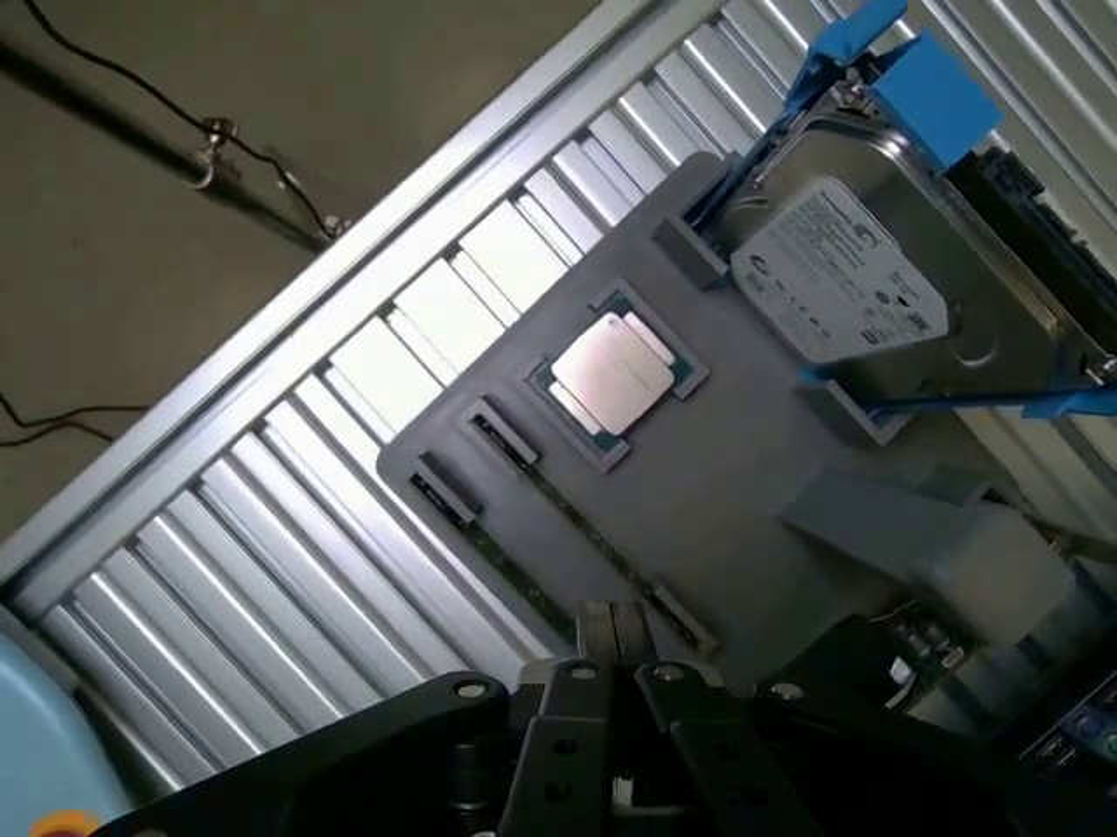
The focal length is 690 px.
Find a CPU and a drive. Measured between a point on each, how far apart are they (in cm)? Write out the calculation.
CPU: at (611, 372), depth ≈ 29.2 cm
Drive: at (856, 278), depth ≈ 21.4 cm
Difference in the image plane ≈ 7.4 cm
Depth difference = 29.2 - 21.4 = 7.8 cm
Straight-line distance = √(difference in the image plane² + depth difference²) = √(7.4² + 7.8²) = 10.8 cm
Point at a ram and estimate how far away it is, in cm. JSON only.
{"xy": [585, 525], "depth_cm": 30.6}
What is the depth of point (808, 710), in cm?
9.8
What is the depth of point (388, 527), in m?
0.32
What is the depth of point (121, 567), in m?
0.32
